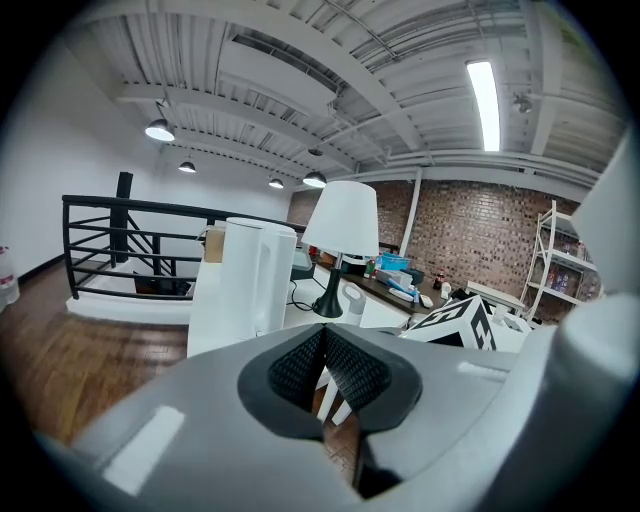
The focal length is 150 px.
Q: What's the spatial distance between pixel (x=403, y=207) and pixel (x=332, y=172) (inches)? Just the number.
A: 104.5
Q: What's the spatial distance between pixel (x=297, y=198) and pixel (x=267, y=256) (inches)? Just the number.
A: 243.5
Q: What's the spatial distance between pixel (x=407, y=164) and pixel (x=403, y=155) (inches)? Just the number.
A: 16.1
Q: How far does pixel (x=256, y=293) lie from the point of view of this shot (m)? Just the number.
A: 0.238
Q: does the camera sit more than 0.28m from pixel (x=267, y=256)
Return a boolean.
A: false
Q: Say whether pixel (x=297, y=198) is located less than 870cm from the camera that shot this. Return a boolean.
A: true
